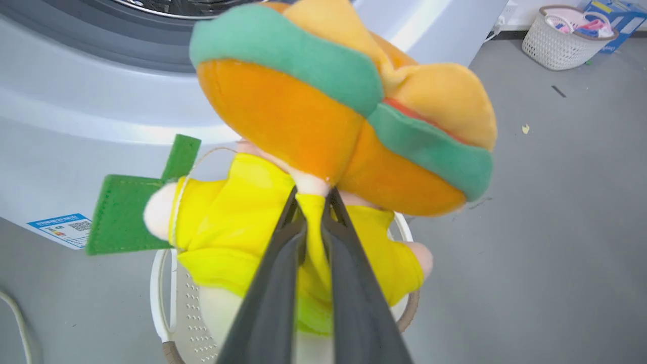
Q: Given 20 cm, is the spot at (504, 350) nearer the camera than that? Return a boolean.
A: False
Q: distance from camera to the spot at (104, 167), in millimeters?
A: 275 mm.
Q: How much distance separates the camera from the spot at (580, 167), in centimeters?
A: 65.6 cm.
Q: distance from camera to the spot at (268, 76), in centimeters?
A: 8.3 cm.
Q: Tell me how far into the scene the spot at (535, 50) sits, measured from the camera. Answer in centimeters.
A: 95.2 cm.
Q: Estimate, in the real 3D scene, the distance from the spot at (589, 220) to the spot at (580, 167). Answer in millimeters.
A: 182 mm.
